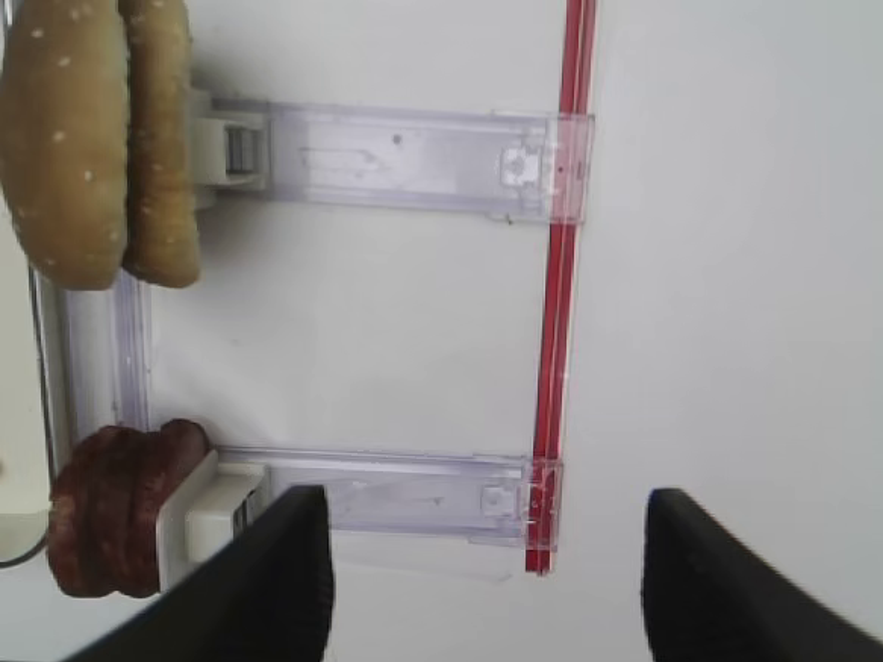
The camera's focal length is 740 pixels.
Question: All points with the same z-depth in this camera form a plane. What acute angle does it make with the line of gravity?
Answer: 76°

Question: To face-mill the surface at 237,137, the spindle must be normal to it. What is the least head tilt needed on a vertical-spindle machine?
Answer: 87°

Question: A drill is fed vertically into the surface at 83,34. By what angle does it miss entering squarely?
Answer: 27°

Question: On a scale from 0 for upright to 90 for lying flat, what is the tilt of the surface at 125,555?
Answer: 77°

